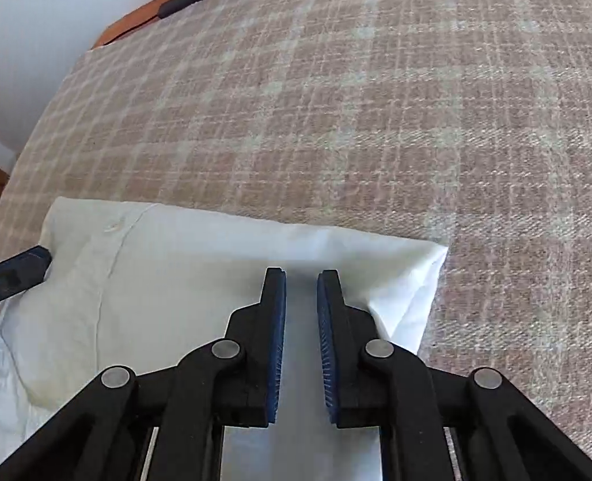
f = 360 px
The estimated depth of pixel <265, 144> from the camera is 16.6 cm.
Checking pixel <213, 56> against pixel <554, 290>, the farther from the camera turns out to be pixel <213, 56>.
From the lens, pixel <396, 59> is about 15.6 cm away.
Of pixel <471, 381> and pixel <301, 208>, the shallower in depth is pixel <471, 381>.
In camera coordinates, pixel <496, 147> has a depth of 12.1 cm.
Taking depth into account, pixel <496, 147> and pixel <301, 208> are 8.3 cm apart.
